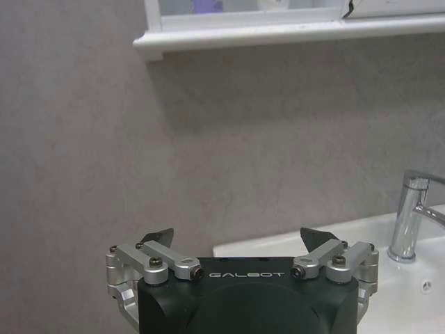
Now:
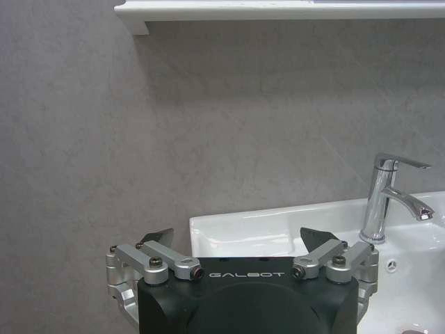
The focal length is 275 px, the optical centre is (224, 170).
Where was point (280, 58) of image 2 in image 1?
[301, 77]
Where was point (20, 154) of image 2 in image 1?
[33, 192]
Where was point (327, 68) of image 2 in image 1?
[350, 84]
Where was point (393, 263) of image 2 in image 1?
[427, 283]
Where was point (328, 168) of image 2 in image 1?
[352, 185]
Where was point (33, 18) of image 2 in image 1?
[41, 51]
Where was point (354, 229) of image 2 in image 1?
[382, 247]
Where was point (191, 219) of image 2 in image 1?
[214, 247]
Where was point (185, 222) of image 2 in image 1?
[209, 250]
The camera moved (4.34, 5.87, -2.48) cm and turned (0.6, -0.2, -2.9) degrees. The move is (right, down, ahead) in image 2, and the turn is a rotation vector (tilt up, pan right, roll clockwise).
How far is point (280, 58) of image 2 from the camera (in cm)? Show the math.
In image 1: (301, 77)
Lens distortion: small
Corrected for the turn = (301, 77) rotated by (-0.6, 0.2, 2.9) degrees = (306, 84)
Parallax in x = 306 - 280 = 26 px
Pixels from centre = 306 - 224 = 82 px
Depth = (focal length × move right - pixels from centre × move ahead) / parallax = (275 × 4.34 - 82 × (-2.48)) / 26 = (1193.5 - (-203.36)) / 26 = 1396.86 / 26 = 53.7 cm
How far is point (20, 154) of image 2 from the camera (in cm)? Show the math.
In image 1: (33, 192)
Lens distortion: small
Corrected for the turn = (33, 192) rotated by (-0.6, 0.2, 2.9) degrees = (33, 185)
Parallax in y = 185 - 154 = 31 px
Pixels from centre = 185 - 170 = 15 px
Depth = (focal length × move down - pixels from centre × move ahead) / parallax = (275 × 5.87 - 15 × (-2.48)) / 31 = (1614.25 - (-37.2)) / 31 = 1651.45 / 31 = 53.3 cm
